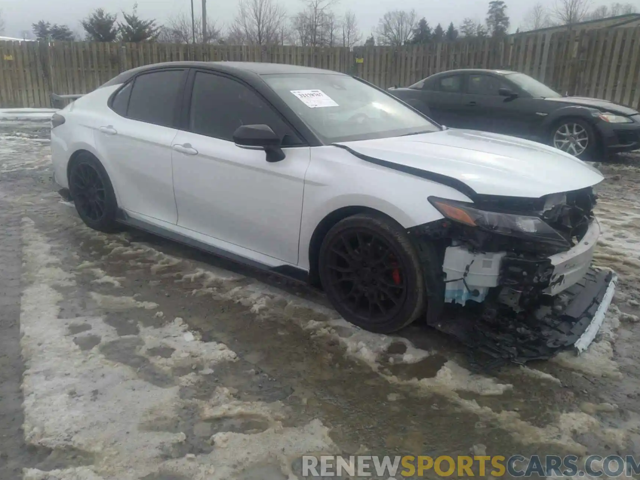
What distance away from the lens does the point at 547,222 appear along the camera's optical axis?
2.92m

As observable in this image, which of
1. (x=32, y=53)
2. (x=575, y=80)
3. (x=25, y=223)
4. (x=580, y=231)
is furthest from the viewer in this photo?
(x=32, y=53)

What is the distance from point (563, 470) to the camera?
224cm

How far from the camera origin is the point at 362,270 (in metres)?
3.18

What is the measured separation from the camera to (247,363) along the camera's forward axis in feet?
9.74

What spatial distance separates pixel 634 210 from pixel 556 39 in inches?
390

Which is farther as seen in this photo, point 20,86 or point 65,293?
point 20,86

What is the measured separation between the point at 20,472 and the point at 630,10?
64974 millimetres

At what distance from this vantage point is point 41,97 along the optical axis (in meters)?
17.0

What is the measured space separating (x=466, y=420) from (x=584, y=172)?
1.81m

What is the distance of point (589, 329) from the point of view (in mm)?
3053

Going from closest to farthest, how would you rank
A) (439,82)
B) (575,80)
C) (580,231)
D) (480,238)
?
(480,238) < (580,231) < (439,82) < (575,80)

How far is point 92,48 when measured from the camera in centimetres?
1681

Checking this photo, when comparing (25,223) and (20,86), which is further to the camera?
(20,86)

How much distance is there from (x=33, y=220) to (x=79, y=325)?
268 cm

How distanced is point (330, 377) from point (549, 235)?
4.49ft

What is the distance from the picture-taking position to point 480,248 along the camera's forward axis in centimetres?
277

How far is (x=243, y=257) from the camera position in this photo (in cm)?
377

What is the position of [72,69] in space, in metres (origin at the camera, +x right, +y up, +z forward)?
(-8.01, 5.53, 16.83)

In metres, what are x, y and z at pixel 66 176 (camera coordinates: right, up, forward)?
(-2.46, 0.62, 5.06)

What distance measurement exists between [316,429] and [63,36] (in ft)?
165

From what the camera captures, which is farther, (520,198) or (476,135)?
(476,135)

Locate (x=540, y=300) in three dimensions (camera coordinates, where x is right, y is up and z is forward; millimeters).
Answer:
(1279, -348, 3081)
